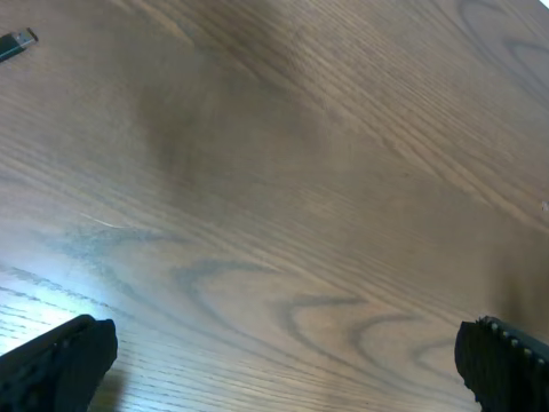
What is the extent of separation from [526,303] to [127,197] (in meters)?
0.564

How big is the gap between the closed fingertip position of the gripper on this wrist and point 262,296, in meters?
0.299

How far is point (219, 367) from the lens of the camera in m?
0.369

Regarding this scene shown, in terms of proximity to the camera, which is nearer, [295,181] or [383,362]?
[295,181]

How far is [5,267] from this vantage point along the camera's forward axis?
0.309m

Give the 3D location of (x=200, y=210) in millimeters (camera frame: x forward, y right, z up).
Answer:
(367, -72, -4)

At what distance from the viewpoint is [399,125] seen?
45.8 centimetres

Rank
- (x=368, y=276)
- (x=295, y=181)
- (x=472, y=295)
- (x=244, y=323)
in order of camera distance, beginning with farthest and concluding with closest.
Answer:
(x=472, y=295)
(x=368, y=276)
(x=295, y=181)
(x=244, y=323)

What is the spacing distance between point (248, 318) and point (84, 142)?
0.227m

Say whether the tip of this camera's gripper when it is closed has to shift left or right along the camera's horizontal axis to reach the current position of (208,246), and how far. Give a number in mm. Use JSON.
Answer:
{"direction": "left", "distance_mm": 67}

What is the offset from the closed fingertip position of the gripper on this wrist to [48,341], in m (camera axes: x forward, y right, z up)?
(-0.017, -0.049, 0.006)

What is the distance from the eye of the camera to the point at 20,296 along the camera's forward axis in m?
0.312

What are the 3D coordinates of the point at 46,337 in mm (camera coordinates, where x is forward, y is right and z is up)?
(79, -48, -28)

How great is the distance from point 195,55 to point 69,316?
267mm

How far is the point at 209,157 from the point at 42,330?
209mm

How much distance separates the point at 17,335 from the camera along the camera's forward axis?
311mm

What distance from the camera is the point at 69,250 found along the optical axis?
1.069ft

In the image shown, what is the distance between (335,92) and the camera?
0.427 meters

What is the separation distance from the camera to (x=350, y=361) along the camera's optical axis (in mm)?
422

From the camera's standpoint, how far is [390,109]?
0.454 meters

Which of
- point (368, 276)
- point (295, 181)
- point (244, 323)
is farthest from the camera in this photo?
point (368, 276)

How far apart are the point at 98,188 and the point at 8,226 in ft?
0.244

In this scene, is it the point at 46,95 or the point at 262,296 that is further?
the point at 262,296

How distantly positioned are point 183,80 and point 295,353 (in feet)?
0.997

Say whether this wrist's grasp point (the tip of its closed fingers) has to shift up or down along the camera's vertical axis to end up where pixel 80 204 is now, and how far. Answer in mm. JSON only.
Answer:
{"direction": "up", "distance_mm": 35}

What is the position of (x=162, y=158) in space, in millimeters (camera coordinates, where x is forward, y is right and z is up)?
(356, -105, 45)
